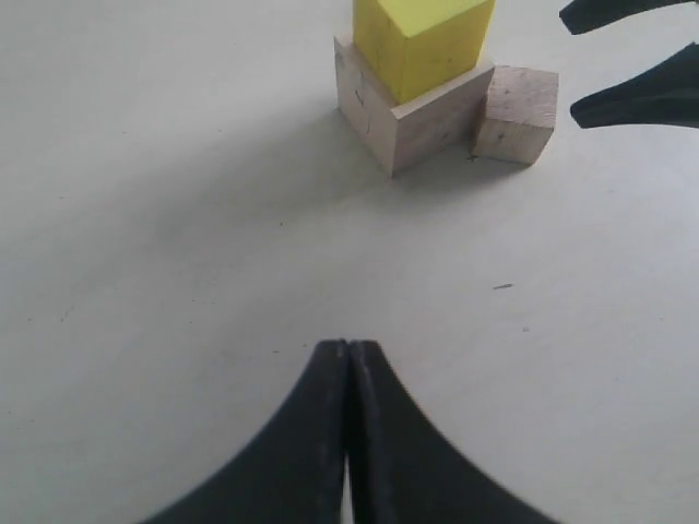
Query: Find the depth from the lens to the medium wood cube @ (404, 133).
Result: I'd estimate 36.4 centimeters.
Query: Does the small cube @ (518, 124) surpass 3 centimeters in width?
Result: Yep
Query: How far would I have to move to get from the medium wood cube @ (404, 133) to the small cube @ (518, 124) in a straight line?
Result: It's about 8.1 centimeters.
